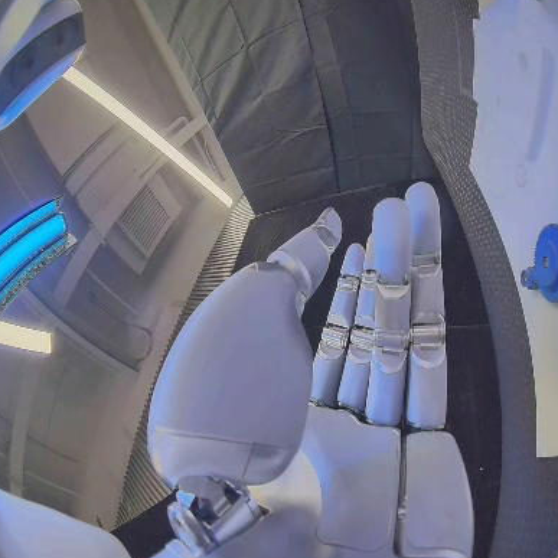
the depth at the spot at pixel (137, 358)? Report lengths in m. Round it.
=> It's about 1.36 metres away.
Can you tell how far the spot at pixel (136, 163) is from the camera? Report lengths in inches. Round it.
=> Depth: 54 inches.
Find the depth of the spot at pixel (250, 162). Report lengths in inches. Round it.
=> Maybe 46 inches.
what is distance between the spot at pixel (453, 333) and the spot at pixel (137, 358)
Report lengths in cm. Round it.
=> 210 centimetres or so.
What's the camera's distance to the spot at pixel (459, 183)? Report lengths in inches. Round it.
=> I'd estimate 11 inches.
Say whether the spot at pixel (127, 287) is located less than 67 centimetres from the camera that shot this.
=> Nope.
